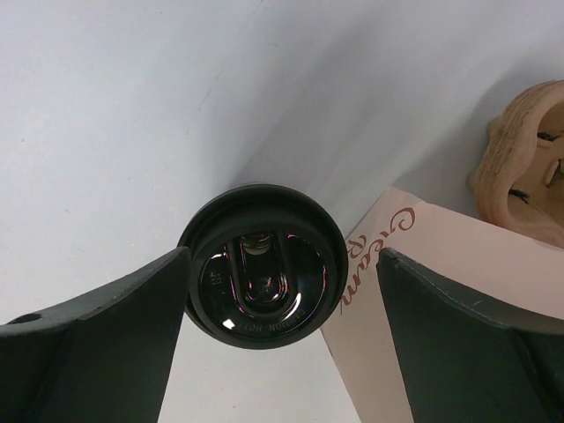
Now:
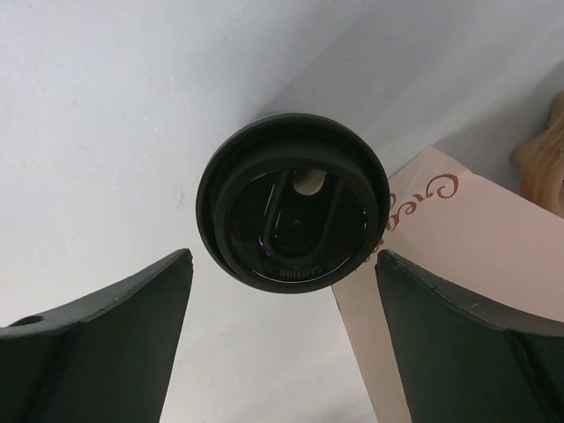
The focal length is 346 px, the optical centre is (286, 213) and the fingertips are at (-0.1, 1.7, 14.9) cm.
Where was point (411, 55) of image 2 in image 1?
[351, 115]
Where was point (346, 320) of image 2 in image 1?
[339, 365]
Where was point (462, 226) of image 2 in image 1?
[422, 254]
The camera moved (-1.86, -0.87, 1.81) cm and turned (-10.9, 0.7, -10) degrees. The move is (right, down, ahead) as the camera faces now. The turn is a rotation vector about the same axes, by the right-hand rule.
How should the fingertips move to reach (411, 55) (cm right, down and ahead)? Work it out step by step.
In image 1: (351, 115)
Lens distortion: small
Without the rotation = (351, 115) rotated by (10.9, -0.7, 10) degrees = (374, 53)
Shift in x = 374 - 411 = -37 px
Pixels from centre = 374 - 286 = 88 px
Depth = (focal length * move right - pixels from centre * move ahead) / shift = (346 * (-1.86) - 88 * 1.81) / (-37) = (-643.56 - 159.28) / (-37) = -802.84 / (-37) = 21.7 cm
Right of the camera: about 8.0 cm
Down from the camera: about -10.1 cm
From the fingertips = (right, down, depth) - fingertips = (8.0, -10.1, 21.7) - (-0.1, 1.7, 14.9) = (8.1, -11.8, 6.8) cm
If I closed now, would that point be between the fingertips? no
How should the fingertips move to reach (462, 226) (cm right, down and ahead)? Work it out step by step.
In image 1: (422, 254)
Lens distortion: small
Without the rotation = (422, 254) rotated by (10.9, -0.7, 10) degrees = (412, 211)
Shift in x = 412 - 462 = -50 px
Pixels from centre = 412 - 286 = 126 px
Depth = (focal length * move right - pixels from centre * move ahead) / shift = (346 * (-1.86) - 126 * 1.81) / (-50) = (-643.56 - 228.06) / (-50) = -871.62 / (-50) = 17.4 cm
Right of the camera = (x - centre x) * depth / focal length = (462 - 286) * 17.4 / 346 = 8.9 cm
Down from the camera = (y - centre y) * depth / focal length = (226 - 213) * 17.4 / 346 = 0.7 cm
From the fingertips = (right, down, depth) - fingertips = (8.9, 0.7, 17.4) - (-0.1, 1.7, 14.9) = (9.0, -1.0, 2.5) cm
If I closed now, would that point be between the fingertips? no
